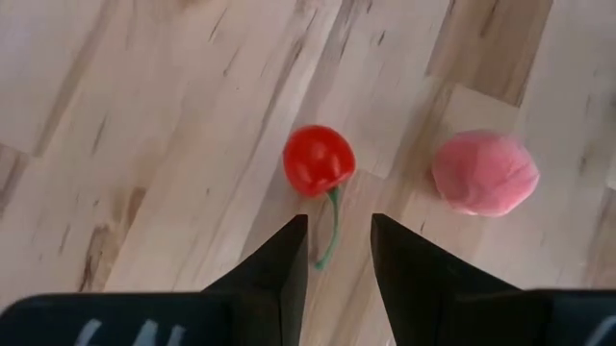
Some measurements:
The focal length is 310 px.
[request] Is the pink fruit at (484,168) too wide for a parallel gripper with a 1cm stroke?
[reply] yes
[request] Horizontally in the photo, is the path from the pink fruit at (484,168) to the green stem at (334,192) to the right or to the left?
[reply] left
